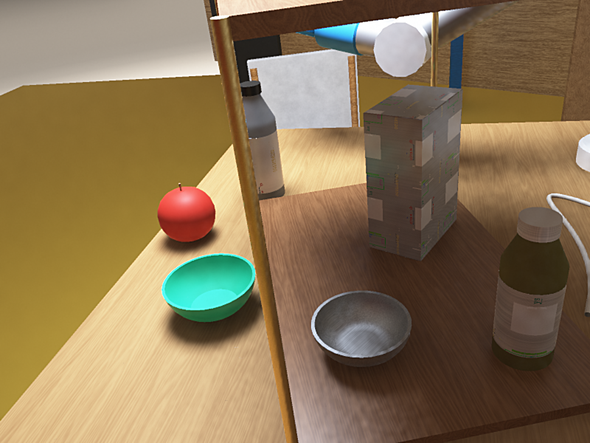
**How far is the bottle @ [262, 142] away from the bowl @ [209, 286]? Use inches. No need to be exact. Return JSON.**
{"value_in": 9}

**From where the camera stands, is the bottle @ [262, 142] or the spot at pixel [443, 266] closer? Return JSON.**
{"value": "spot at pixel [443, 266]"}

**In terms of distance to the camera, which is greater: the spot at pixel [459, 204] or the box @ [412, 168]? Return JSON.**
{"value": "spot at pixel [459, 204]"}

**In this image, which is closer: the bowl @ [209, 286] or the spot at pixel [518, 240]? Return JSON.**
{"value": "spot at pixel [518, 240]"}

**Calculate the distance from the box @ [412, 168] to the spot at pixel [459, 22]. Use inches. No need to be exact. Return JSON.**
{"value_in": 11}

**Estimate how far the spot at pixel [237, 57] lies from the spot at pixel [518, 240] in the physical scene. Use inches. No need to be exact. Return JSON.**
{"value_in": 104}

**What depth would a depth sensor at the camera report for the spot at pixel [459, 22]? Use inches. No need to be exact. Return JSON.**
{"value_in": 27}

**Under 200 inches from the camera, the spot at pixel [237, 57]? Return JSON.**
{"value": true}

